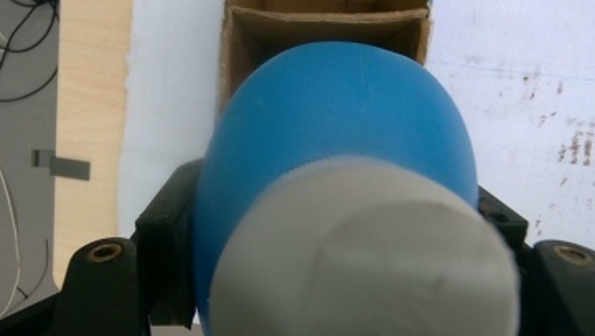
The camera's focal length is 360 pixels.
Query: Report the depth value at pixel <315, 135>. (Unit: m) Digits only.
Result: 0.081
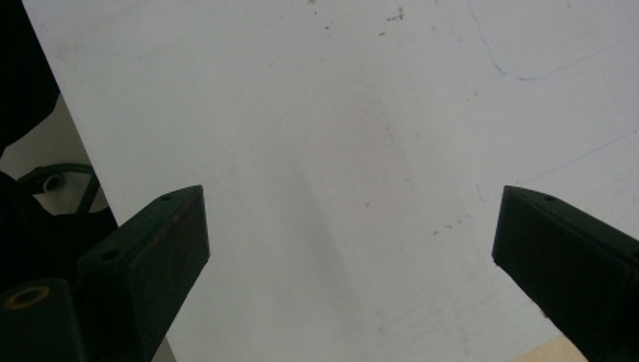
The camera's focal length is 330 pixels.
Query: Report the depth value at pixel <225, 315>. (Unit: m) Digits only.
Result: 0.229
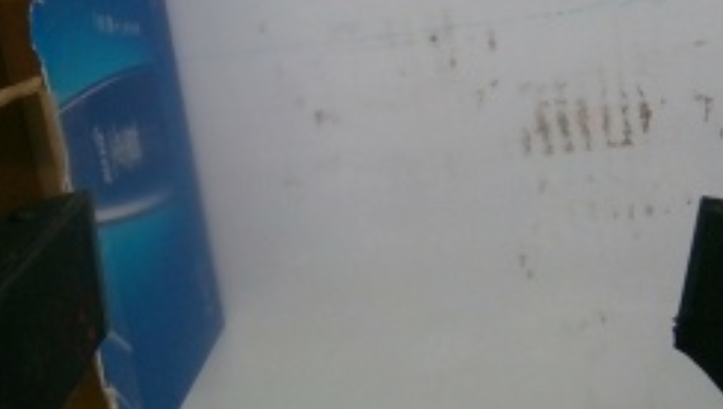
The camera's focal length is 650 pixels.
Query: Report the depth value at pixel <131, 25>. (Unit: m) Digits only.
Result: 0.280
